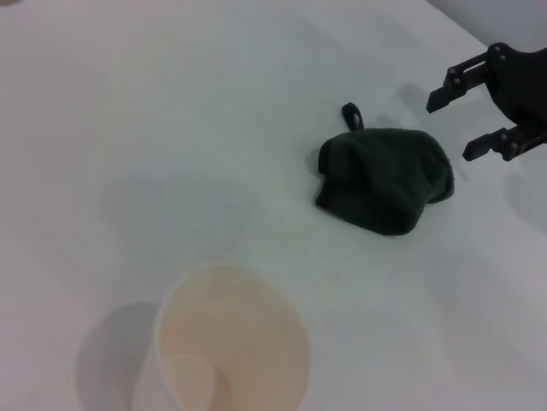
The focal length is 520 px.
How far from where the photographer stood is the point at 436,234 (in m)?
0.453

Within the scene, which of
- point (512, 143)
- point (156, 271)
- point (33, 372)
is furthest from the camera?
point (512, 143)

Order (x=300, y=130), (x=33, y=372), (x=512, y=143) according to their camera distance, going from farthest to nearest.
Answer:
1. (x=300, y=130)
2. (x=512, y=143)
3. (x=33, y=372)

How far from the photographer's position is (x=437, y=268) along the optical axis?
42.8cm

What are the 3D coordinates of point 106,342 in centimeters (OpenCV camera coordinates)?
(-8.6, 7.2, 28.1)

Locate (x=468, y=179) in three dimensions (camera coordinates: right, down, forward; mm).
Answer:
(201, -29, 526)

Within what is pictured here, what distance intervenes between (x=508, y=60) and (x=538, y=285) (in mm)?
201

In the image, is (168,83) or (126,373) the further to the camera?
(168,83)

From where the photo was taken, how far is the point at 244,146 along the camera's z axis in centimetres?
41.6

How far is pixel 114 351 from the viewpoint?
0.280m

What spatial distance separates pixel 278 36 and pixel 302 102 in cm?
9.3

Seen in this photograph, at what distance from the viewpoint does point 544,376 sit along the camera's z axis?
0.406m

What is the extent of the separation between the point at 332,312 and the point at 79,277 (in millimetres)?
164

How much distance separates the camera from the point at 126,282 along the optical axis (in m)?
0.305

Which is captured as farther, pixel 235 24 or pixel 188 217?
pixel 235 24

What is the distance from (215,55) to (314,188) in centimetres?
15.6

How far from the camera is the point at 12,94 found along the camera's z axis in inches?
13.77

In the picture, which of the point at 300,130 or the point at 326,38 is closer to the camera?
the point at 300,130

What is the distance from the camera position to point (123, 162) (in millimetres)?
356

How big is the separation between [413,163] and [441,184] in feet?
0.114

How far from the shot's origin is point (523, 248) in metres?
0.495

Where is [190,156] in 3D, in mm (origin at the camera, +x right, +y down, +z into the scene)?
(-57, -38, 384)

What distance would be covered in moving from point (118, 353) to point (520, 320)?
326 mm
